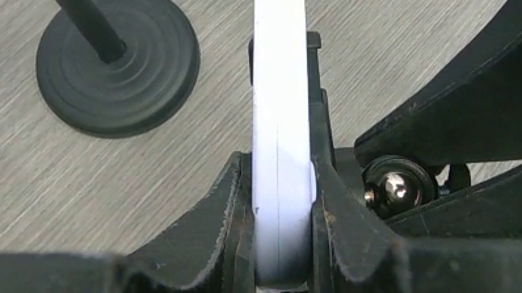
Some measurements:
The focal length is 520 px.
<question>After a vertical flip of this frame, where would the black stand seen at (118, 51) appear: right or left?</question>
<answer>left</answer>
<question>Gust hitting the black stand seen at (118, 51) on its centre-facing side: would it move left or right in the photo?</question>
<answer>left</answer>
